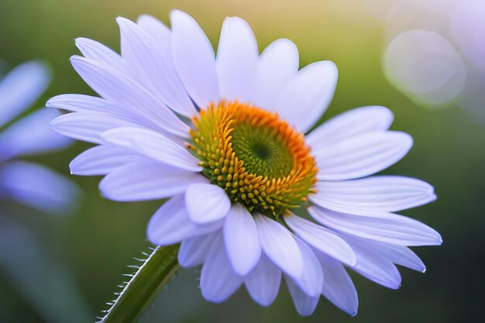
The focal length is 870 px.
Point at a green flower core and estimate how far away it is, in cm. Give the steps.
Location: (254, 156)
Edge pixels: (198, 116), (307, 195)
Span in the image = sqrt((307 - 198)^2 + (195 - 116)^2) = 135 px
Real span ≈ 2.2 cm
Depth = focal length * real span / span in the image = 870 * 2.2 / 135 = 14.2 cm
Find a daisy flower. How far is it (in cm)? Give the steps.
Location: (245, 162)
Edge pixels: (72, 60), (422, 270)
Span in the image = sqrt((422 - 72)^2 + (270 - 60)^2) = 408 px
Real span ≈ 6.3 cm
Depth = focal length * real span / span in the image = 870 * 6.3 / 408 = 13.4 cm
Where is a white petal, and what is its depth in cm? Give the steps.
Location: (378, 226)
Edge pixels: (308, 211), (440, 238)
Span in the image = sqrt((440 - 308)^2 + (238 - 211)^2) = 135 px
Real span ≈ 2.0 cm
Depth = focal length * real span / span in the image = 870 * 2.0 / 135 = 12.9 cm
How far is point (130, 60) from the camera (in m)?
0.130
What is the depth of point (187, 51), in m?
0.141
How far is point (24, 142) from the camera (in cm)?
16.6
